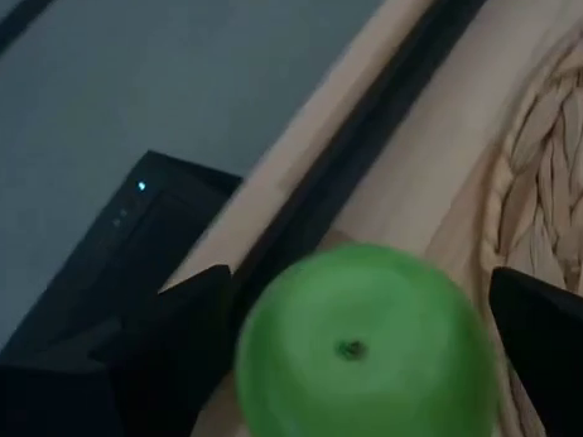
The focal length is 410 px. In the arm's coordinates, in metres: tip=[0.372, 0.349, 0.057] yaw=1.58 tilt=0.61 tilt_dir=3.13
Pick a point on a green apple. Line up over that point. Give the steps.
Green apple: pixel (367, 364)
Where the gripper would land: (370, 289)
Offset right in the image ≈ -0.003 m
Offset up in the image ≈ -0.017 m
Image right, in the arm's axes = (cos(yaw), sin(yaw)) = (cos(1.58), sin(1.58)) = (-0.009, 1.000)
Image up, in the arm's axes = (-sin(yaw), cos(yaw)) = (-1.000, -0.009)
Move = offset right · image right + offset up · image up = -0.003 · (-0.009, 1.000) + (-0.017) · (-1.000, -0.009) = (0.017, -0.003) m
New position = tip + move = (0.372, 0.349) + (0.017, -0.003) = (0.389, 0.346) m
Length of the move = √(0.017² + (-0.003)²) = 0.017 m
Lined up to begin with (within 0.02 m)? 0.017 < 0.02, so yes
